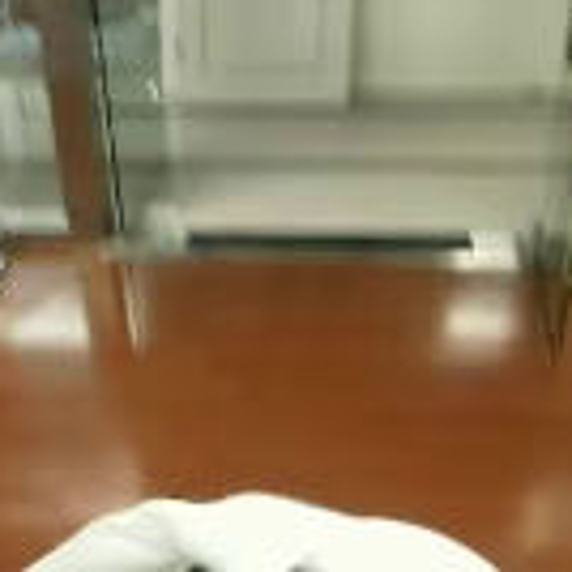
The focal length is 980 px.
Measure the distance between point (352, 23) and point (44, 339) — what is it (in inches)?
21.72

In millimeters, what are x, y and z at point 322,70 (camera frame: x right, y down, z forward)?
(46, -279, 1315)

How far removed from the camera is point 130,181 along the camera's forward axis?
55.87 inches

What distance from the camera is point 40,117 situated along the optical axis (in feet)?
4.359

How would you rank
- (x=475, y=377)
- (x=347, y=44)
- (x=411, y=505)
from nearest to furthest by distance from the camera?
(x=411, y=505) < (x=475, y=377) < (x=347, y=44)

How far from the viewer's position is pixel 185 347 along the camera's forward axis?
1107 mm

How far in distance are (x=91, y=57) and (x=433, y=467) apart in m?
0.704

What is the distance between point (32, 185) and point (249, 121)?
1.047 ft

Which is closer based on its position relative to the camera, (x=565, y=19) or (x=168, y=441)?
(x=168, y=441)

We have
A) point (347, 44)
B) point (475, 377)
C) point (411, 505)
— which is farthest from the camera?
point (347, 44)

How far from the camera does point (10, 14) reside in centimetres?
125.5

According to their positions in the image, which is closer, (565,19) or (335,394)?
(335,394)

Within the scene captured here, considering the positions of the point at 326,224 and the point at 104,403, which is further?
the point at 326,224

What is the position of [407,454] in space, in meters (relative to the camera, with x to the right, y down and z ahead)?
(0.115, 0.160, 0.924)

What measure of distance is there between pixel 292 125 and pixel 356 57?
12.5 cm

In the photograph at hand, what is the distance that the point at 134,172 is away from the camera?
1412mm

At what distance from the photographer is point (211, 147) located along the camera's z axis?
54.58 inches

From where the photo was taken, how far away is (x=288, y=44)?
1.301m

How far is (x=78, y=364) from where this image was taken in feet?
3.528

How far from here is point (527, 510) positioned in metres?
0.850

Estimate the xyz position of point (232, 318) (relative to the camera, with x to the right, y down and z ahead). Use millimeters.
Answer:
(-64, 38, 1172)

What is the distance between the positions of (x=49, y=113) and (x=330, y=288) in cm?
44.7

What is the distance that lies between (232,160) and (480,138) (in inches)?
13.22
